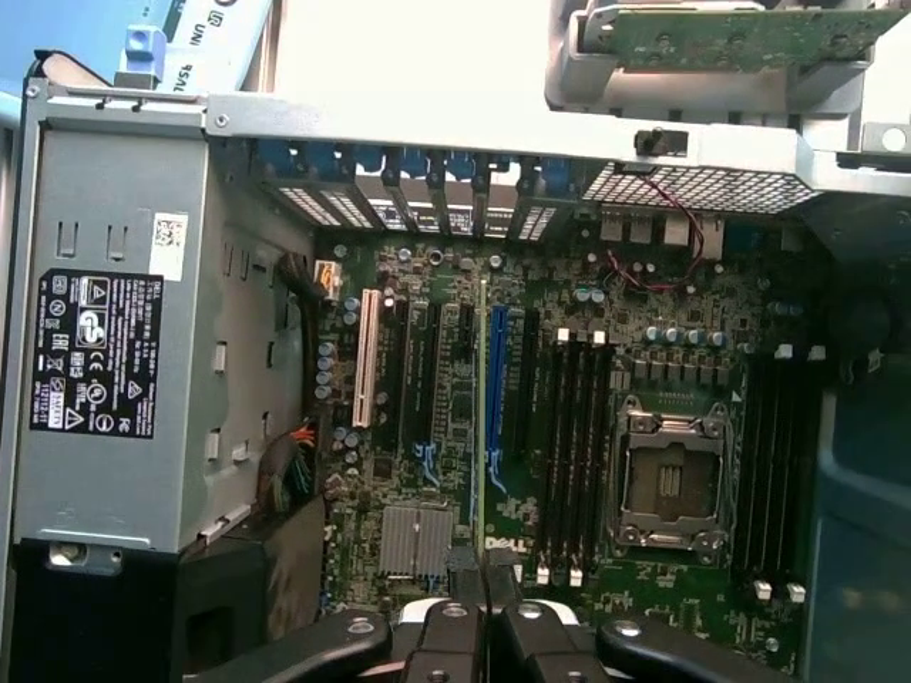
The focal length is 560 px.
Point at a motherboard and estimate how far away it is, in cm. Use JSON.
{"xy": [590, 401], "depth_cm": 35.6}
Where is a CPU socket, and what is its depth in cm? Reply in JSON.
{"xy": [669, 456], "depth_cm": 35.3}
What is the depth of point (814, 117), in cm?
37.3
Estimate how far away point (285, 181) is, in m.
0.258
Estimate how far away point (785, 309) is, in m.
0.350
